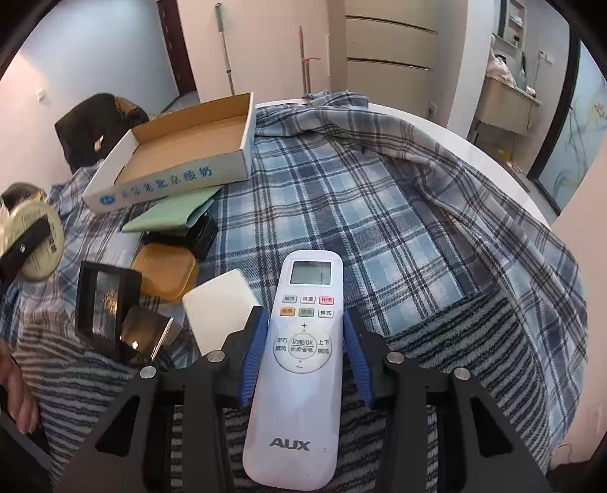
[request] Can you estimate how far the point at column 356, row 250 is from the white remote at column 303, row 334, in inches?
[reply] The straight-line distance between the white remote at column 303, row 334 and the point at column 356, row 250 is 3.4 in.
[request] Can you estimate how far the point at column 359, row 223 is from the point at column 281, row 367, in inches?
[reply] The straight-line distance between the point at column 281, row 367 and the point at column 359, row 223 is 5.2 in.
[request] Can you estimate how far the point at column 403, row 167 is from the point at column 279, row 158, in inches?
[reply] The straight-line distance between the point at column 279, row 158 and the point at column 403, row 167 is 5.5 in.
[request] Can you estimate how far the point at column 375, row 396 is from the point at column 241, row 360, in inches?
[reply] The straight-line distance between the point at column 241, row 360 and the point at column 375, row 396 is 1.9 in.
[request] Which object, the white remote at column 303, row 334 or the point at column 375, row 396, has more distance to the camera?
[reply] In this photo, of the white remote at column 303, row 334 and the point at column 375, row 396, the more distant one is the white remote at column 303, row 334.
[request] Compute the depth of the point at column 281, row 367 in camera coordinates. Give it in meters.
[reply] In this image, the depth of the point at column 281, row 367 is roughly 0.101 m.
